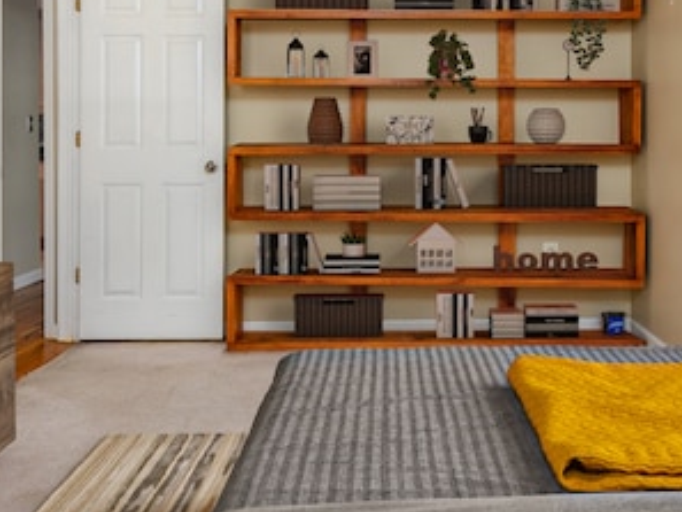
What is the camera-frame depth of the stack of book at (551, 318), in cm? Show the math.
Edge pixels: (523, 321), (579, 320)
Physical size across the line of sight ~ 29.6 cm
Apparent size = sqrt((579 - 523)**2 + (321 - 320)**2) = 56 px
Focal length ~ 930 px
Distance from the camera = focal length * physical size / apparent size = 930 * 29.6 / 56 = 491.6 cm
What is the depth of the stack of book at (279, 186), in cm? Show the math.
Edge pixels: (281, 163), (281, 210)
Physical size across the line of sight ~ 25.2 cm
Apparent size = 210 - 163 = 47 px
Distance from the camera = focal length * physical size / apparent size = 930 * 25.2 / 47 = 498.6 cm
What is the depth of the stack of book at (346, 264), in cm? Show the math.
Edge pixels: (320, 264), (381, 264)
Physical size across the line of sight ~ 31.9 cm
Apparent size = 381 - 320 = 61 px
Distance from the camera = focal length * physical size / apparent size = 930 * 31.9 / 61 = 486.3 cm
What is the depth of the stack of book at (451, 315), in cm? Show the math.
Edge pixels: (454, 292), (454, 339)
Physical size across the line of sight ~ 25.1 cm
Apparent size = 339 - 292 = 47 px
Distance from the camera = focal length * physical size / apparent size = 930 * 25.1 / 47 = 496.7 cm
